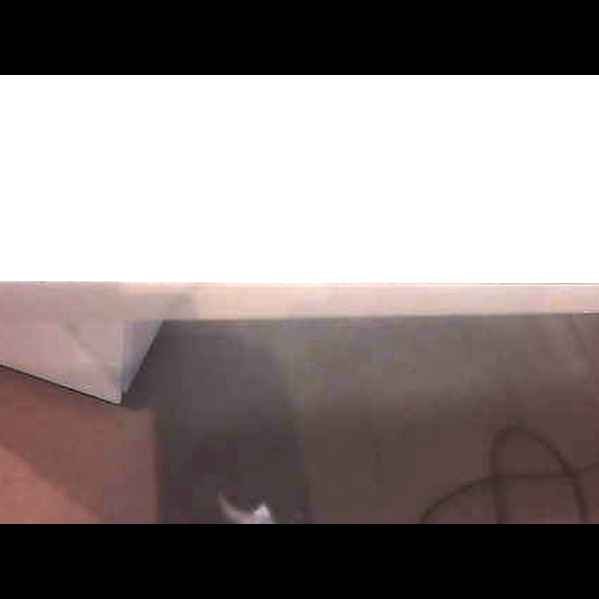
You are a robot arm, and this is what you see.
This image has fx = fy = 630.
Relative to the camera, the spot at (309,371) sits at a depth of 110 cm.
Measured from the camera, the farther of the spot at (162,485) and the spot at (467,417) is the spot at (467,417).
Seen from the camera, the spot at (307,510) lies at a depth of 96 cm.
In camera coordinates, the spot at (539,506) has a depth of 106 cm.
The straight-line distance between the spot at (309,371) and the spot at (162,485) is 31 cm.
